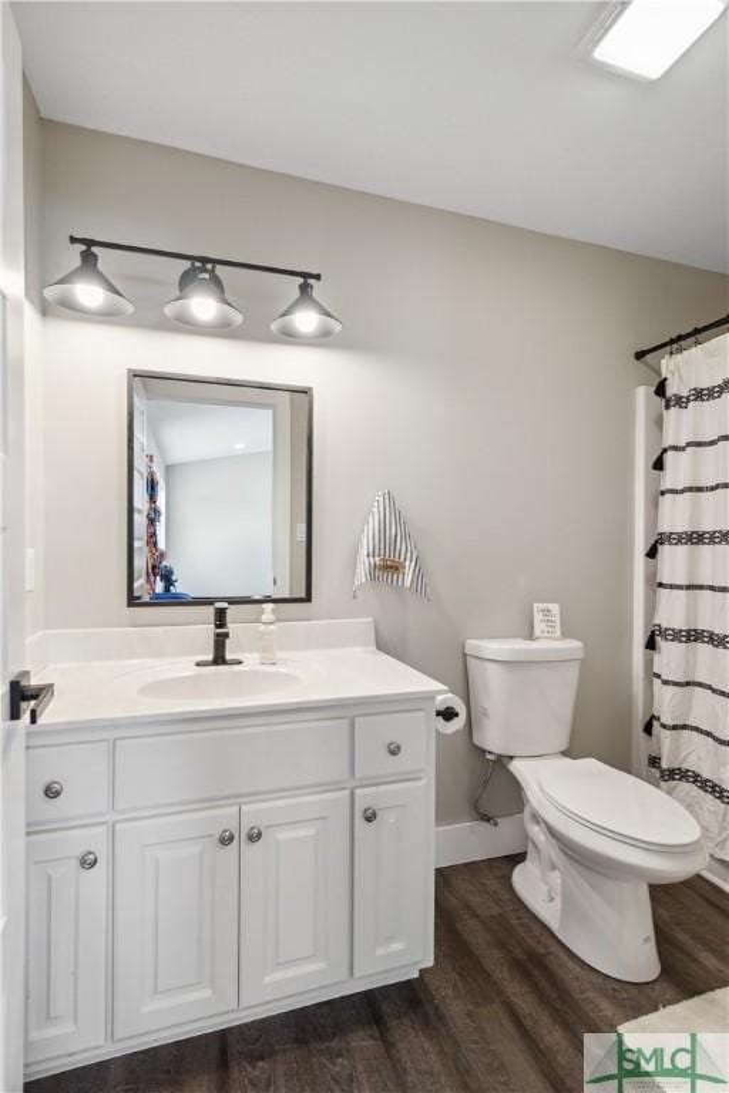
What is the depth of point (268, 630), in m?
1.81
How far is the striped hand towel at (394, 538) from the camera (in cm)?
202.7
